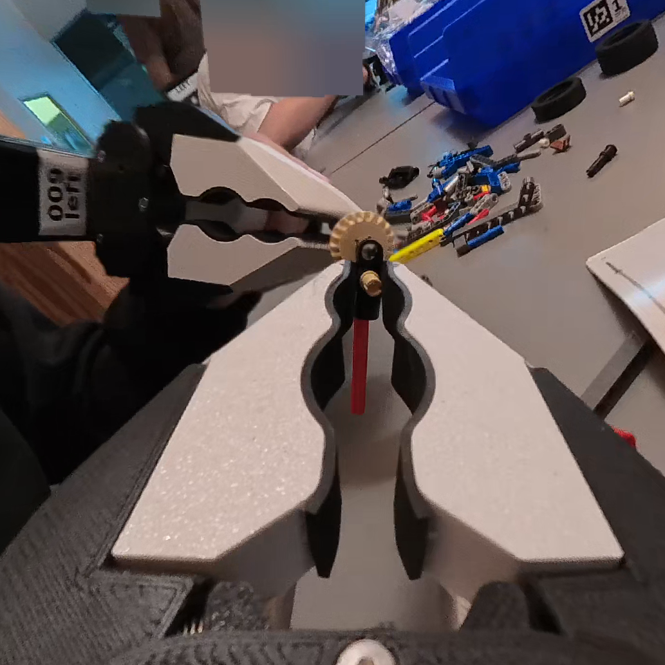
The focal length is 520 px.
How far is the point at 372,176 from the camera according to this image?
0.643 m

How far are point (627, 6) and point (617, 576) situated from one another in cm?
54.7

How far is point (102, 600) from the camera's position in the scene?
0.062m

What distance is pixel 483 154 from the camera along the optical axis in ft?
1.446

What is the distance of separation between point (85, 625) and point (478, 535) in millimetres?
46

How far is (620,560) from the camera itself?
0.063 metres

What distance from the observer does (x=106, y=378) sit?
1.193 feet

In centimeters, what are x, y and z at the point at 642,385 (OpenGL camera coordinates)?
(11.1, -1.8, -17.8)

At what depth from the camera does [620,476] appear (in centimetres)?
7.2

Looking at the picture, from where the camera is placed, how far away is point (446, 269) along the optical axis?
0.335 meters

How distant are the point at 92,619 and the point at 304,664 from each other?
0.084 ft

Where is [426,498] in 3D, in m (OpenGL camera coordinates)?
(0.013, -0.022, -0.071)

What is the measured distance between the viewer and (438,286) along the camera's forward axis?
32.6cm

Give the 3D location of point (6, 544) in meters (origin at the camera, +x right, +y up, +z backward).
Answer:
(-0.174, -0.113, -0.300)

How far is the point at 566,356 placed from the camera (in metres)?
0.212
